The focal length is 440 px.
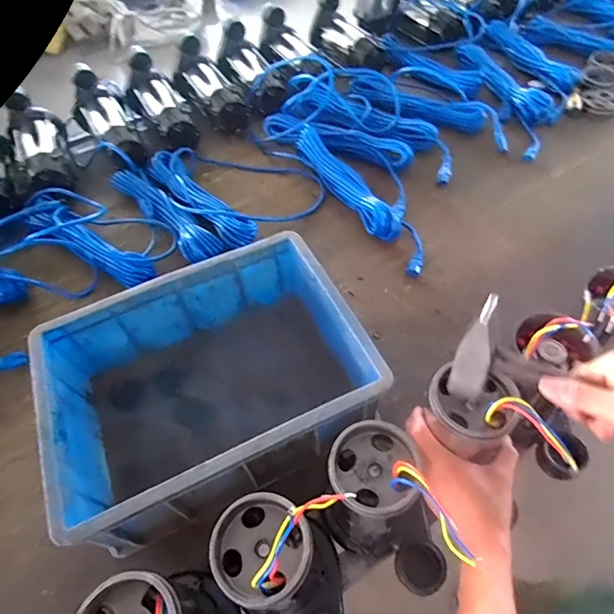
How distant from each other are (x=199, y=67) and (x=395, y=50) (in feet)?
1.761

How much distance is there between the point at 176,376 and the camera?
0.695 metres

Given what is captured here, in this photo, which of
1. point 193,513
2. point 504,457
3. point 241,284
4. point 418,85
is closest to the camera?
point 504,457

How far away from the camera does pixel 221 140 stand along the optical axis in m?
1.076

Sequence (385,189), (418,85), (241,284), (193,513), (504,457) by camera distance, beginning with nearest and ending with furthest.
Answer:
(504,457) → (193,513) → (241,284) → (385,189) → (418,85)

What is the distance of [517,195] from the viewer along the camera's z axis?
932 mm

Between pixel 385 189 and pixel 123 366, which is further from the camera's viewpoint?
pixel 385 189

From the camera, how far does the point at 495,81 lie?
110.7 cm

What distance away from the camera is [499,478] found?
465mm

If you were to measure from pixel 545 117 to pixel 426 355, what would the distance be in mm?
728

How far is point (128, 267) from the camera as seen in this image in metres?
0.794

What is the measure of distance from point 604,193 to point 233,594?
1014 mm

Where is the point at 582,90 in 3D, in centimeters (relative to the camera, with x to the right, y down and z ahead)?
(68.4, -53.8, 108.7)

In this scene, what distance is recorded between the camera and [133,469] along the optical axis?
2.158 feet

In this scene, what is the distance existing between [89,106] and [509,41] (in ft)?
3.716

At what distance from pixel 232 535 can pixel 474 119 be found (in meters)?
1.025

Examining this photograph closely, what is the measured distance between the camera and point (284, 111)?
1.044 metres

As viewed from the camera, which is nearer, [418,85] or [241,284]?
[241,284]

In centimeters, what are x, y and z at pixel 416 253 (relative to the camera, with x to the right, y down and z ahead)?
(20.7, -10.1, 82.4)

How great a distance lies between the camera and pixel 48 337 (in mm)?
618

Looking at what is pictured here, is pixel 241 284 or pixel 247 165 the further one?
pixel 247 165

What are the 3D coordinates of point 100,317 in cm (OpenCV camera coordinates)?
(-29.7, 1.5, 63.1)

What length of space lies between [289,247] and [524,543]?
1102 mm
